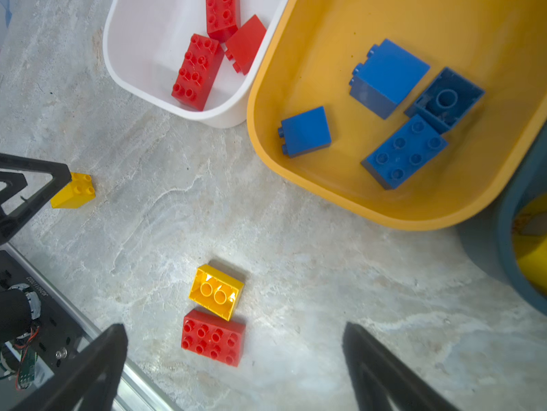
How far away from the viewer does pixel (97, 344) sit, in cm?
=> 7.1 cm
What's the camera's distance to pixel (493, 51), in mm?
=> 210 mm
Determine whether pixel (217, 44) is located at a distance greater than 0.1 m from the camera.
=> yes
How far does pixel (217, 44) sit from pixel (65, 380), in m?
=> 0.261 m
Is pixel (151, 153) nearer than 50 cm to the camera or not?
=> yes
